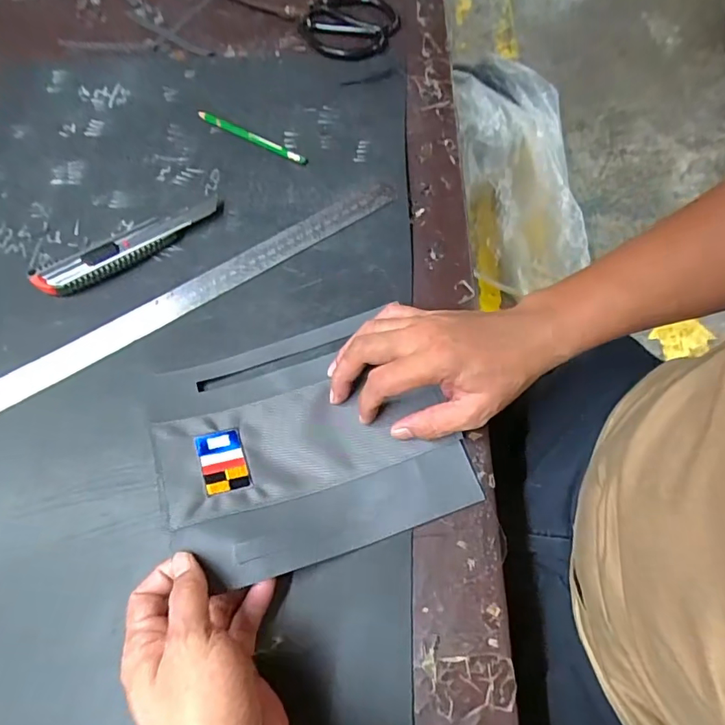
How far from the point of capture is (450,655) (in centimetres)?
31.8

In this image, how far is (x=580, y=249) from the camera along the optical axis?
1248mm

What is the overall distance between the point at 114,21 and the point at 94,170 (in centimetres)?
27.1

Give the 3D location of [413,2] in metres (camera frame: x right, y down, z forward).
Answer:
(0.063, -0.443, 0.597)

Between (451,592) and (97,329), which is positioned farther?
(97,329)

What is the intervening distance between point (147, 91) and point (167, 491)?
463 millimetres

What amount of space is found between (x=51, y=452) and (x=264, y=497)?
0.176m

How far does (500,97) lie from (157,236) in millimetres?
1165

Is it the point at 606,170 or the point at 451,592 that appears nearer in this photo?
the point at 451,592

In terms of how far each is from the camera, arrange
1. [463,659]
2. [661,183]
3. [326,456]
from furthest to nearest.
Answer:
1. [661,183]
2. [326,456]
3. [463,659]

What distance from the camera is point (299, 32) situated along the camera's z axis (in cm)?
57.3

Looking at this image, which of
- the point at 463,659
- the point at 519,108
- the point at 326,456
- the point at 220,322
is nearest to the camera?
the point at 463,659

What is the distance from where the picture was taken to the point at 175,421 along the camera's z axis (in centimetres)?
36.5

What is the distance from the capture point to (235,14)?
2.017ft

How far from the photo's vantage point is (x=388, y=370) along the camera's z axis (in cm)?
34.1

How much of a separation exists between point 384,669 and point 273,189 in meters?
0.412

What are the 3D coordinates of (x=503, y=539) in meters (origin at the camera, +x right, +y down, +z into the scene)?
(0.101, 0.127, 0.349)

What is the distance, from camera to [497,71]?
135.5 cm

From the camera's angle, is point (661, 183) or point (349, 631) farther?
point (661, 183)

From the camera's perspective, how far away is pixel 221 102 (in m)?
0.521

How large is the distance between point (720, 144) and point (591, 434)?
5.384ft

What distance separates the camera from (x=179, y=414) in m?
0.369

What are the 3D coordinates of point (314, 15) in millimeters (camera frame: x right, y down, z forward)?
(-58, -420, 588)
